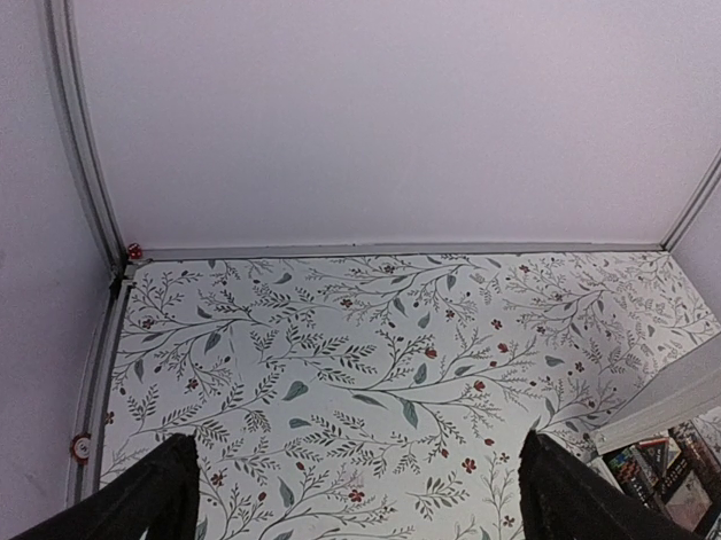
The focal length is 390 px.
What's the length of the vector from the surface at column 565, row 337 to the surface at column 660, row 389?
roughly 205 mm
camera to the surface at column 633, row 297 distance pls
roughly 617 mm
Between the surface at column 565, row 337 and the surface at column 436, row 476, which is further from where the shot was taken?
the surface at column 565, row 337
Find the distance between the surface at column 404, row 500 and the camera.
roughly 348 mm
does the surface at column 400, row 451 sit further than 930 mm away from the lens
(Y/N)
N
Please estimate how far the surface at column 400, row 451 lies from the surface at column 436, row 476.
roughly 49 mm
